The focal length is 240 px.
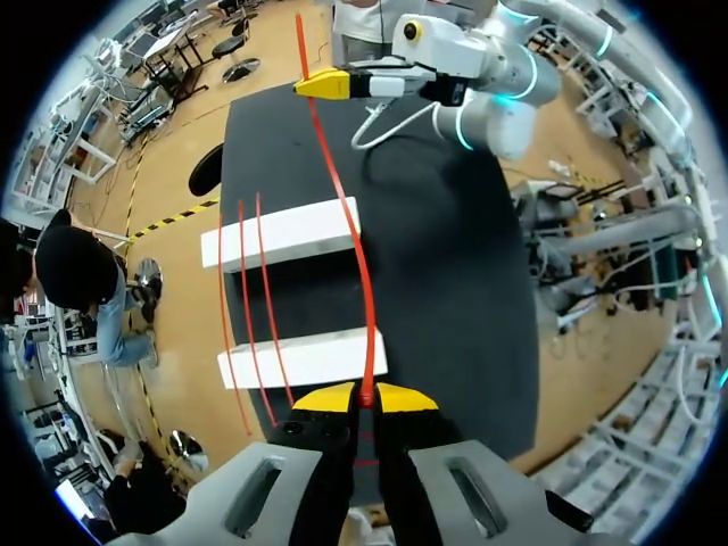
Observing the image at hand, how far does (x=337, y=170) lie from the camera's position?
48.1 cm

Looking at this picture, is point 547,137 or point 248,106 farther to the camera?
point 547,137

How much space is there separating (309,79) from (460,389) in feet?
1.91

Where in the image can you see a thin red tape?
(365, 282)

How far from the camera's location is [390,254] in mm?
475

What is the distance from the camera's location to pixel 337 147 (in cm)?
48.4

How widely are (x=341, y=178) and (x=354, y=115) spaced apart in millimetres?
191

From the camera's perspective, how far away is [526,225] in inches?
41.37

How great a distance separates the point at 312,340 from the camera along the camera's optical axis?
0.39 meters

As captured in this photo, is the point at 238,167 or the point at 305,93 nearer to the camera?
the point at 305,93

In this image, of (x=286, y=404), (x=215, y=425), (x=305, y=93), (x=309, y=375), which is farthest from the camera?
(x=215, y=425)

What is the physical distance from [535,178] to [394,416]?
1.99 metres

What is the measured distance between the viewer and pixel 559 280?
1040mm

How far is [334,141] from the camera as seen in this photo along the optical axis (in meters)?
0.48

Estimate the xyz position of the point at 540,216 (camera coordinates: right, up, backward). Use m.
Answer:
(0.865, 0.326, -0.962)

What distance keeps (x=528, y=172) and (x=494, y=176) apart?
1.36m

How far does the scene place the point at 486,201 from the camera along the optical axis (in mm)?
498

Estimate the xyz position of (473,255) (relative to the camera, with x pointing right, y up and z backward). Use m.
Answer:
(0.226, 0.056, -0.486)
